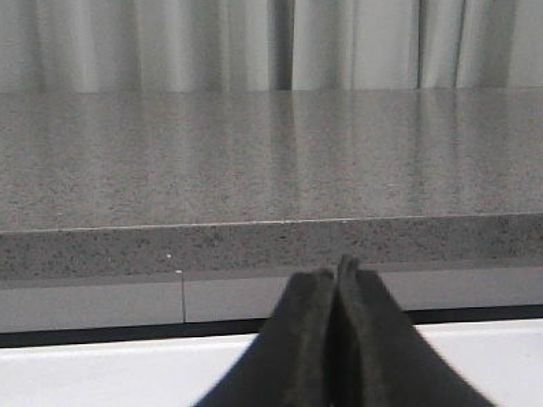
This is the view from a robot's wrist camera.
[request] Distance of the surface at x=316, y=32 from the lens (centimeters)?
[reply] about 112.1 centimetres
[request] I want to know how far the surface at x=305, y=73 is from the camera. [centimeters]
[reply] about 113.7 centimetres
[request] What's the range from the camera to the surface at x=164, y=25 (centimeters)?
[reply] about 112.6 centimetres
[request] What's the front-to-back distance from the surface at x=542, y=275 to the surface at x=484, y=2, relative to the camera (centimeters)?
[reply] about 54.8 centimetres
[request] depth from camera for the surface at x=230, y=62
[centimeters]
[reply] about 115.6 centimetres
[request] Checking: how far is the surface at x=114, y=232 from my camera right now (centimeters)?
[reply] about 52.2 centimetres
